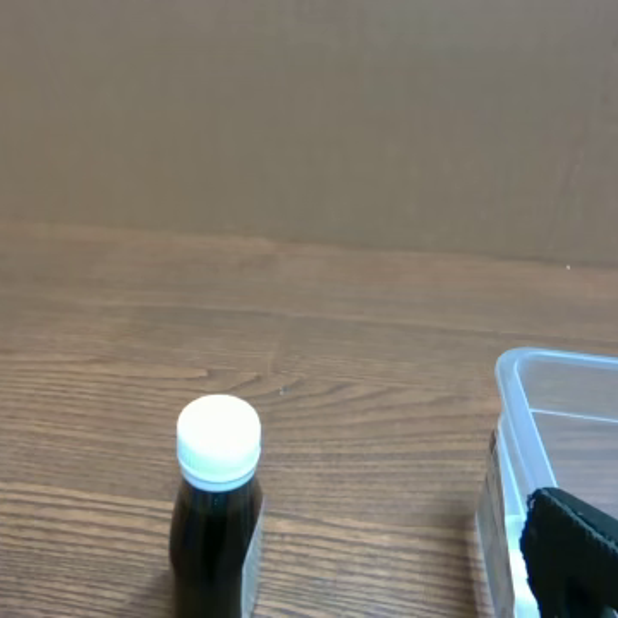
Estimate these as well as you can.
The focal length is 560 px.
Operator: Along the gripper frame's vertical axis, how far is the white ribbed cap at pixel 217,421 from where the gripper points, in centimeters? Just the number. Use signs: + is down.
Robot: 4.8
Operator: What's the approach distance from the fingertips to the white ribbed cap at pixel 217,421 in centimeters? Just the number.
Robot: 8.7
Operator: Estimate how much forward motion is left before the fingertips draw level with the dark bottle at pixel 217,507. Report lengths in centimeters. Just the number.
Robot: 6.8
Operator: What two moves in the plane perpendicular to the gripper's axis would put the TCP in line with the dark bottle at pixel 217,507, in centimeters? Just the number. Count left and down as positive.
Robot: (1.3, 6.9)
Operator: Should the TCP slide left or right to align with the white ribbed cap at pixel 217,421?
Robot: left
